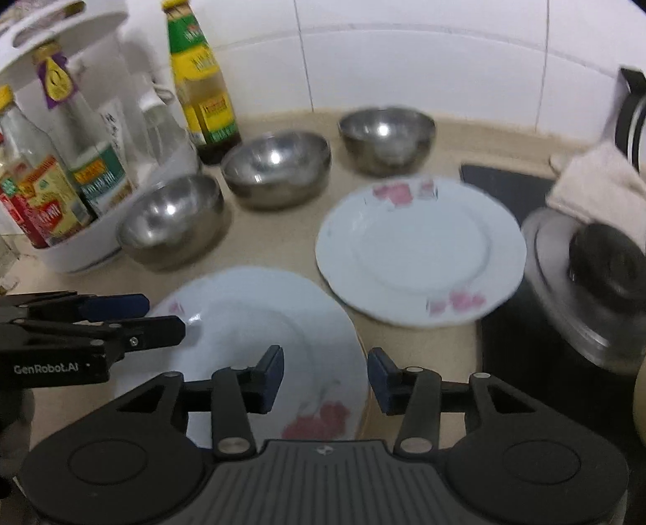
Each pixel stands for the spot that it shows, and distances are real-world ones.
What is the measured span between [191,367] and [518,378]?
223 mm

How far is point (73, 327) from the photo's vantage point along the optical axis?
113mm

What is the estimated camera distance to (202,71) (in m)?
0.329

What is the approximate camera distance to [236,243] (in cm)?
30.3

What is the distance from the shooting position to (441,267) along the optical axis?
232mm

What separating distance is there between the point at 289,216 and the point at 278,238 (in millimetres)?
36

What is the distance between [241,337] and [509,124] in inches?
17.09

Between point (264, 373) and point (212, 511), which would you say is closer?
point (212, 511)

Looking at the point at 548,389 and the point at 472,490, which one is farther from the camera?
the point at 548,389

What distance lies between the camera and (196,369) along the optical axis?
0.184m

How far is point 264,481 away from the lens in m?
0.044

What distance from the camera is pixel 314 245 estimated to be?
0.286 m

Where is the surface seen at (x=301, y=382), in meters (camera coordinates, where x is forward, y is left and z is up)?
(0.162, 0.012, -0.066)

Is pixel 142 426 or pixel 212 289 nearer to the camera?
pixel 142 426

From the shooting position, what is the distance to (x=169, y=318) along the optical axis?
162 millimetres

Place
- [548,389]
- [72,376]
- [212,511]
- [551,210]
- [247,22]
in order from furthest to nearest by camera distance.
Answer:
[247,22] > [551,210] > [548,389] > [72,376] > [212,511]

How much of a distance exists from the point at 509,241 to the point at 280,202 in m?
0.219

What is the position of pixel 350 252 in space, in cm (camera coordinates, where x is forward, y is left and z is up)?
(25.8, -2.3, 0.8)

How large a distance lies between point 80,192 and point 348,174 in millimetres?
327

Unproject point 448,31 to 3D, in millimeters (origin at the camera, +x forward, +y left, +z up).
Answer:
(287, -156, 294)

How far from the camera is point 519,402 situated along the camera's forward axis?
66mm

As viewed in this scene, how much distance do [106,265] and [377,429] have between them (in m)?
0.350

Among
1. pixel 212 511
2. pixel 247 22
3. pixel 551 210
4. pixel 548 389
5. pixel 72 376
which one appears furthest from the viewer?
pixel 247 22
